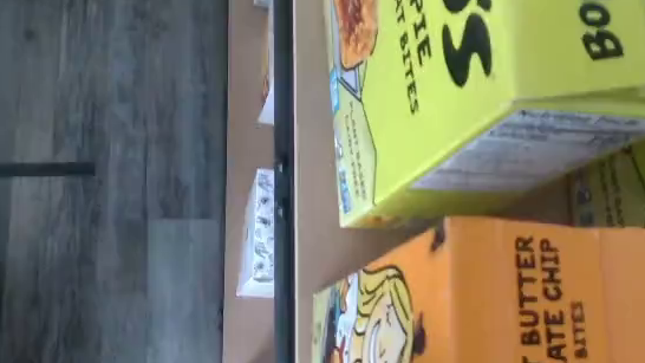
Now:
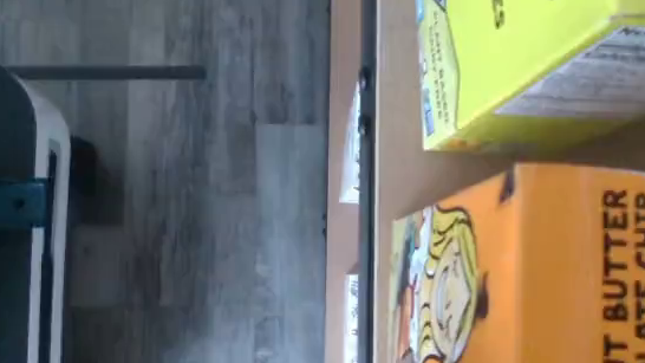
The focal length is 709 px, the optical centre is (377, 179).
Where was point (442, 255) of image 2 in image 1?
[373, 312]
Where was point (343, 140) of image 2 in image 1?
[241, 230]
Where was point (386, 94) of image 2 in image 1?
[305, 176]
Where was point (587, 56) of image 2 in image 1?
[492, 134]
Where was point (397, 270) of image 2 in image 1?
[320, 338]
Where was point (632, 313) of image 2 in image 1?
[544, 338]
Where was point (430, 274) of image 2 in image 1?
[360, 332]
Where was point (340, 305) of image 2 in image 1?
out of view
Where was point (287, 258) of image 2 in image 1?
[180, 357]
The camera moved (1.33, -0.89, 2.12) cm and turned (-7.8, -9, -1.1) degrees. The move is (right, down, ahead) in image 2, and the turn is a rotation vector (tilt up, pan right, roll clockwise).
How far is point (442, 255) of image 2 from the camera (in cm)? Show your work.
In image 1: (373, 312)
Lens distortion: small
Corrected for the turn = (373, 312) rotated by (7.8, 9, 1.1) degrees = (483, 216)
Shift in x = 483 - 442 = 41 px
Pixels from centre = 483 - 377 = 106 px
Depth = (focal length * move right - pixels from centre * move ahead) / shift = (709 * 1.33 - 106 * 2.12) / 41 = (942.97 - 224.72) / 41 = 718.25 / 41 = 17.5 cm
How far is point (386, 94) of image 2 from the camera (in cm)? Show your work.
In image 1: (305, 176)
Lens distortion: small
Corrected for the turn = (305, 176) rotated by (7.8, 9, 1.1) degrees = (418, 78)
Shift in x = 418 - 386 = 32 px
Pixels from centre = 418 - 377 = 41 px
Depth = (focal length * move right - pixels from centre * move ahead) / shift = (709 * 1.33 - 41 * 2.12) / 32 = (942.97 - 86.92) / 32 = 856.05 / 32 = 26.8 cm
